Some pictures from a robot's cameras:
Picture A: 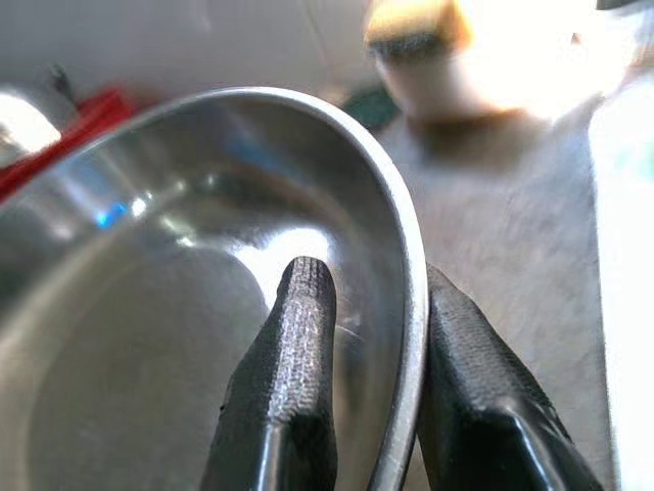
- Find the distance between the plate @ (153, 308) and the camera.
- 166 mm.
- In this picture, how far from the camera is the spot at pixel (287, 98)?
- 129 mm.
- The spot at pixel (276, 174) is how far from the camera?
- 156 mm.
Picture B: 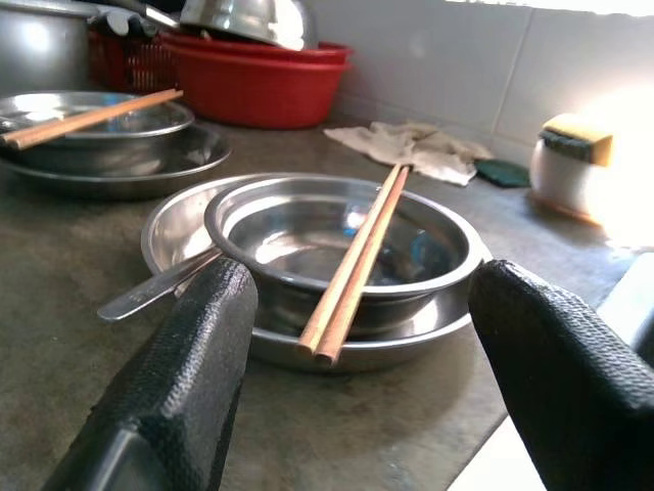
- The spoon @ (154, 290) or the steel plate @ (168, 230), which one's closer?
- The spoon.
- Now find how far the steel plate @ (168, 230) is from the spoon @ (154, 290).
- 80 mm.
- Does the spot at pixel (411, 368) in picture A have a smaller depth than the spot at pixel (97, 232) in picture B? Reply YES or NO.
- YES.
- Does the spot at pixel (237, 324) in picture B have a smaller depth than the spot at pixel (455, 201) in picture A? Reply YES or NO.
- YES.
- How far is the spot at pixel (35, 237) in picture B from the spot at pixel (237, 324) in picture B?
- 235 mm.
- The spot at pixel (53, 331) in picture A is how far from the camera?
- 172 mm.
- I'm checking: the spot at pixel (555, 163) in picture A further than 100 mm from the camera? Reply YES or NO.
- YES.
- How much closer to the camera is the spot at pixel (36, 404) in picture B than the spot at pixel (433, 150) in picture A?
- 127 mm.
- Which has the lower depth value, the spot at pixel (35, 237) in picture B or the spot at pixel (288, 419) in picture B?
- The spot at pixel (288, 419) in picture B.
